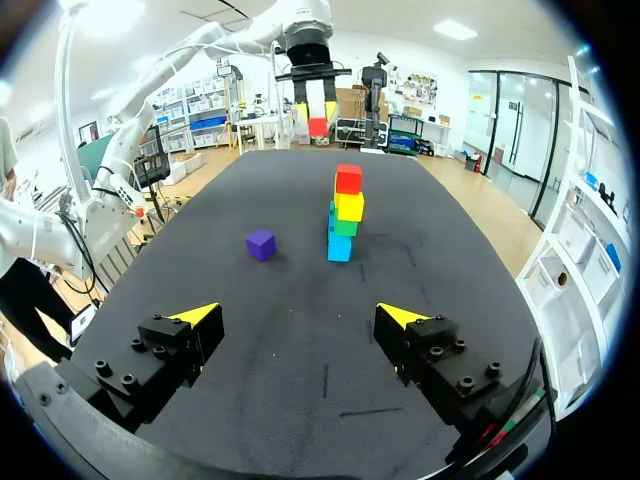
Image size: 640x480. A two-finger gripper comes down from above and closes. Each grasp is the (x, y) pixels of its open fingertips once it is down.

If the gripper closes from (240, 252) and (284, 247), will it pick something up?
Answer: Yes

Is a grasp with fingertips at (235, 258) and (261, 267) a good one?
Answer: No

